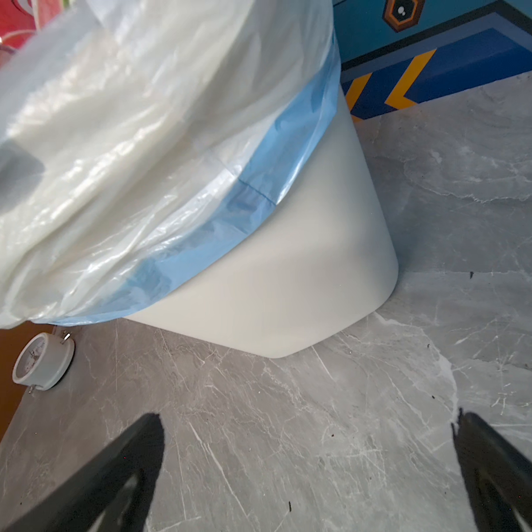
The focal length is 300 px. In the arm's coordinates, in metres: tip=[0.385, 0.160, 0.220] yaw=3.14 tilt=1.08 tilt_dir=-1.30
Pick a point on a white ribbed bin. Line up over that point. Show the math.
White ribbed bin: pixel (283, 275)
Where the gripper would land: (416, 442)
Offset right in the image ~ -0.043 m
Offset up in the image ~ 0.087 m
Image right, in the arm's axes = (cos(yaw), sin(yaw)) = (cos(3.14), sin(3.14)) = (-1.000, 0.002)
Image up, in the arm's axes = (-sin(yaw), cos(yaw)) = (-0.002, -1.000)
Move = offset right * image right + offset up * image up = -0.043 * (-1.000, 0.002) + 0.087 * (-0.002, -1.000) = (0.043, -0.087) m
Goal = tip + move = (0.385, 0.160) + (0.043, -0.087) = (0.428, 0.073) m
Distance to move = sqrt(0.043**2 + (-0.087)**2) = 0.097 m
Lined up already (within 0.02 m)? 0.097 >= 0.02, so no
